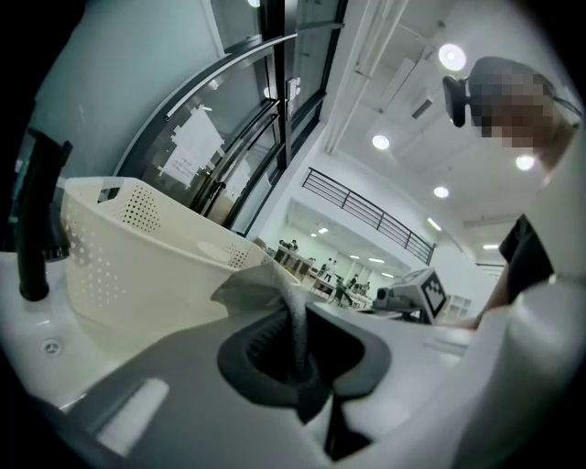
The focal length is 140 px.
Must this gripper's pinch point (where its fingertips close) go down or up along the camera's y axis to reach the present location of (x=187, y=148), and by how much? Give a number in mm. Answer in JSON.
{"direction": "up", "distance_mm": 727}

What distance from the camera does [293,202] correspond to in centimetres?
472.9

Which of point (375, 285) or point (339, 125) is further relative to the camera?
point (375, 285)

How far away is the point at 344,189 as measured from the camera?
4.737 m

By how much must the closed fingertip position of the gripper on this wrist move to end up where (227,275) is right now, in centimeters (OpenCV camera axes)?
(-9.0, -0.5, 3.9)

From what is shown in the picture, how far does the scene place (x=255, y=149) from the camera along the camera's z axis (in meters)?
1.755

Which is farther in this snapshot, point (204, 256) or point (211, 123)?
point (211, 123)

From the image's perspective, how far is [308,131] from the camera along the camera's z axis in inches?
136.19

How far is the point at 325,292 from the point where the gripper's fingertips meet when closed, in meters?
4.903

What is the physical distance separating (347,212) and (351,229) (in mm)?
583

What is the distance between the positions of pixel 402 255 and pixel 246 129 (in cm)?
599.6

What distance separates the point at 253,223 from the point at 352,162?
177.35 inches

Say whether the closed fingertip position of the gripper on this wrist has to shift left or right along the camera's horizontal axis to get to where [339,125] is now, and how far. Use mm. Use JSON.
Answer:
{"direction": "right", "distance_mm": 1337}

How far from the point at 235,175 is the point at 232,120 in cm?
72.0

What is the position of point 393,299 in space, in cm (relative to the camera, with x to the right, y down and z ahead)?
(15.0, 10.2, 17.8)

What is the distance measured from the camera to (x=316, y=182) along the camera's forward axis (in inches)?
184.46

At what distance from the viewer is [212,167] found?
1.211 m

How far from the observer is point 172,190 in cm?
88.9

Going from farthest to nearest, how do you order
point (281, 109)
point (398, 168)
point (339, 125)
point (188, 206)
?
point (398, 168)
point (339, 125)
point (281, 109)
point (188, 206)

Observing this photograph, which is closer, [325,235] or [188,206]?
[188,206]

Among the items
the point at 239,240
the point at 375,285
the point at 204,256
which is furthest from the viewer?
the point at 375,285

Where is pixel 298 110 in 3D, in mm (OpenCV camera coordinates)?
(36, -2764, 2465)

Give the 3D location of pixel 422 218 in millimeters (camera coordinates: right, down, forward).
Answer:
(5627, -702, 4922)

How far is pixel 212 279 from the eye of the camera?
0.457 feet

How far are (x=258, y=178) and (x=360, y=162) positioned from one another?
15.344ft

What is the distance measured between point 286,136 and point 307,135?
172.0 cm

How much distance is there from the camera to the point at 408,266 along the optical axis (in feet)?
14.887
